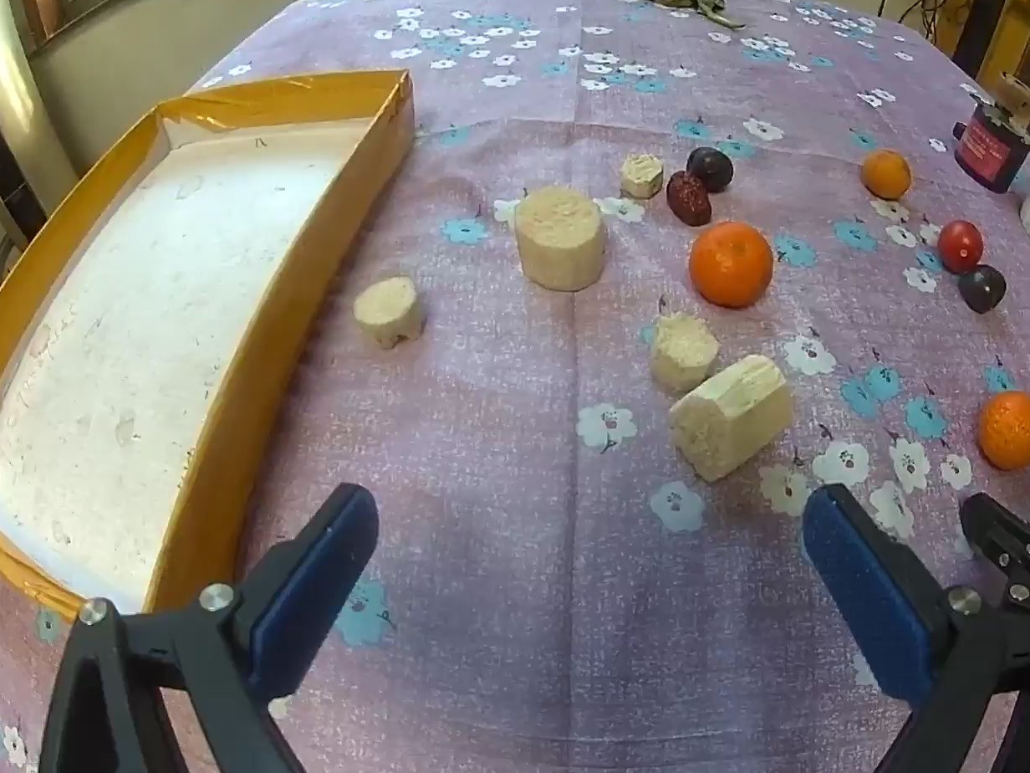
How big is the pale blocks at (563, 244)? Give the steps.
Physical size ≈ 4.7 cm
Edge pixels: (546, 185), (577, 291)
Size in pixels = √((577 − 546)² + (291 − 185)²) = 110 px
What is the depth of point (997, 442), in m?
0.16
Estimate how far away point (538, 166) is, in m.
0.27
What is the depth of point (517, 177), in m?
0.26
